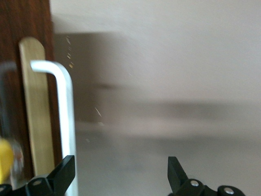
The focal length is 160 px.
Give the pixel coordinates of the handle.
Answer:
(65,106)

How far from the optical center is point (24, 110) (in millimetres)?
167

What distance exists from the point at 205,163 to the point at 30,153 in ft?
0.94

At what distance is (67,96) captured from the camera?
0.535 ft

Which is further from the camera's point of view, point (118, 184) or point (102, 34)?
point (118, 184)

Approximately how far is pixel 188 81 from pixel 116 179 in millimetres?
248

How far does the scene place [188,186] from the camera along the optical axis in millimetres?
99

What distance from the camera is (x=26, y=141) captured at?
0.17 metres

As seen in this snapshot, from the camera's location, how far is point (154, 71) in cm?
27.8

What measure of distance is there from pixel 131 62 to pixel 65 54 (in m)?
0.13

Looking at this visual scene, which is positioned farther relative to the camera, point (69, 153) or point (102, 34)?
point (102, 34)

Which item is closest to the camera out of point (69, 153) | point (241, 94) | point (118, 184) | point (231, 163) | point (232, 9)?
point (69, 153)

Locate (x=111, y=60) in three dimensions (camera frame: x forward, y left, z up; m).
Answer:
(0.287, 0.036, 0.070)

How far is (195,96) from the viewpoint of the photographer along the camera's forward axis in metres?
0.28

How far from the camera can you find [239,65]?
25.4 centimetres

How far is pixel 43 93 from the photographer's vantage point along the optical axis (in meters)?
0.17

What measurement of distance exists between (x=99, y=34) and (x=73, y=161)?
21.9 cm

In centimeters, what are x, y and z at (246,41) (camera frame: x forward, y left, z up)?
(24.6, -18.0, 9.1)
